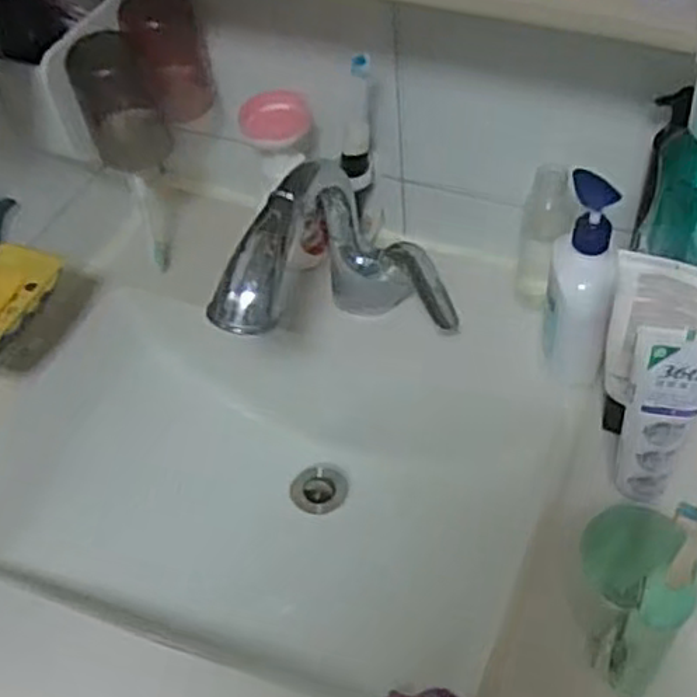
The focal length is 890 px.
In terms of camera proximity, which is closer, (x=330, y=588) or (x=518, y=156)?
(x=518, y=156)

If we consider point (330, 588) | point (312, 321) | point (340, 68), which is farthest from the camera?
point (330, 588)

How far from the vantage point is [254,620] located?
3.076ft

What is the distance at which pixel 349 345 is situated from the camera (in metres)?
0.849

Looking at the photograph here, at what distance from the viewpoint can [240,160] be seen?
0.900 metres

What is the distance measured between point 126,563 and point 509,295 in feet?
1.503

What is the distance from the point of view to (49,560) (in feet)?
2.773

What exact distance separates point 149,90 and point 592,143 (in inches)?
14.29

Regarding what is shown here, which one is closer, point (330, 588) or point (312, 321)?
point (312, 321)

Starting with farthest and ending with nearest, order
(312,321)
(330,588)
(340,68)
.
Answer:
1. (330,588)
2. (312,321)
3. (340,68)

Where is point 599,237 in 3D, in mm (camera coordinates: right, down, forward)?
(192, -84, 669)

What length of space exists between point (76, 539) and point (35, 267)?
266 millimetres

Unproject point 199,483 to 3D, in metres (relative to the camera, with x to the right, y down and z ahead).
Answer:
(-0.149, 0.138, 0.904)

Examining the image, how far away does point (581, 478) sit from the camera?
63.2cm

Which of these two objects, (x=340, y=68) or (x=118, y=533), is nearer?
(x=340, y=68)

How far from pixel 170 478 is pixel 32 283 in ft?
0.825

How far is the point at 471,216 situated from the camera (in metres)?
0.825

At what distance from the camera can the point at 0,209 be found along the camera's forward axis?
0.746 meters

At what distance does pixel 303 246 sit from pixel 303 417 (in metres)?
0.171

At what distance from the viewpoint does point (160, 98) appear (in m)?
0.747

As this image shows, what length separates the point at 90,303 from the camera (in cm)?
87.3

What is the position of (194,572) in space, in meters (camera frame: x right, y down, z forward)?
(-0.158, 0.234, 0.921)

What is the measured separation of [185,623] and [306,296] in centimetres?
36.9
